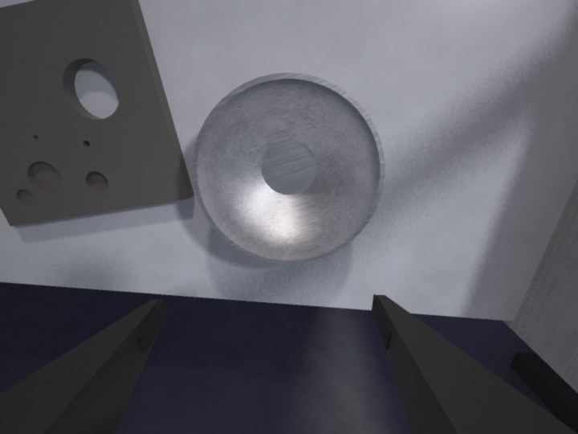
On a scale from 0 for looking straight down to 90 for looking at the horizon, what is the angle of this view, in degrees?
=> 20
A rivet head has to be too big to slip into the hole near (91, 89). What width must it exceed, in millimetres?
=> 53
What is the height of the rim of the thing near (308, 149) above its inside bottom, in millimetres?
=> 59
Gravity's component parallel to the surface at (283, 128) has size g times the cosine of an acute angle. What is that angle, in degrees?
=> 58
